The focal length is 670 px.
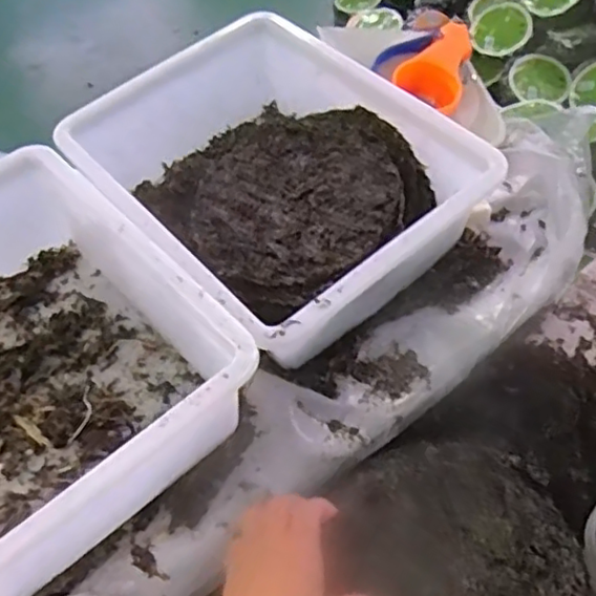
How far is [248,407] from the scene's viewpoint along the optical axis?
0.575 meters

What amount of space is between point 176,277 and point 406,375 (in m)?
0.224

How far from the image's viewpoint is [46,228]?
717mm

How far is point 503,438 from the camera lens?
27.32 inches

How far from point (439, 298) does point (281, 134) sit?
0.234m

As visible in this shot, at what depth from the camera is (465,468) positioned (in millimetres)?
526

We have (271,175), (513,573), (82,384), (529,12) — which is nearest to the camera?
(513,573)

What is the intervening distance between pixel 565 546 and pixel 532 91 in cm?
155.4

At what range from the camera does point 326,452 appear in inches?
22.27

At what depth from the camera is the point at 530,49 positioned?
1.843 metres

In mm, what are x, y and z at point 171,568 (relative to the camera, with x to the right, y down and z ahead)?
(-96, 206, 507)

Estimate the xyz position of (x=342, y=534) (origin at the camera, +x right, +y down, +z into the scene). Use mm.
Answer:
(34, 182, 511)

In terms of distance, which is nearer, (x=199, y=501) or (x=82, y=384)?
(x=199, y=501)

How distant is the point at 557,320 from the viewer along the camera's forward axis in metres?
0.821

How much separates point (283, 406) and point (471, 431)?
23.3 centimetres

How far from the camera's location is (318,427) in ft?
1.863

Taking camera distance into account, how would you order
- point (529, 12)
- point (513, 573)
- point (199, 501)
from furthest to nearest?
point (529, 12) → point (199, 501) → point (513, 573)

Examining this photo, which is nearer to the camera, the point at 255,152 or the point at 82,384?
the point at 82,384

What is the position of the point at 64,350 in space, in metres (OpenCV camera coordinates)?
(-0.221, 0.050, 0.637)

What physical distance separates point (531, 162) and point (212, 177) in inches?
13.28

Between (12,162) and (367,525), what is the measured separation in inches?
18.96

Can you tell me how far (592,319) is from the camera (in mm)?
817
